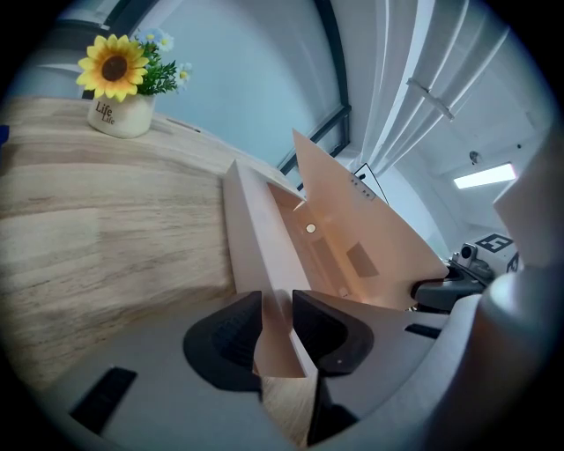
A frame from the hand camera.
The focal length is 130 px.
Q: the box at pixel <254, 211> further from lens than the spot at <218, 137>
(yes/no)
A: no
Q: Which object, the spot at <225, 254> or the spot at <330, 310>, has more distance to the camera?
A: the spot at <225, 254>
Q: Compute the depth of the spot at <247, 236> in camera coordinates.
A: 14 centimetres
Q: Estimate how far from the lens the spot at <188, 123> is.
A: 33 centimetres
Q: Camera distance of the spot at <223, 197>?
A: 23 centimetres
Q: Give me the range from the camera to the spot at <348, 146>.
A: 195 centimetres
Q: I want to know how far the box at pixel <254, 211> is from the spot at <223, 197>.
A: 11 centimetres
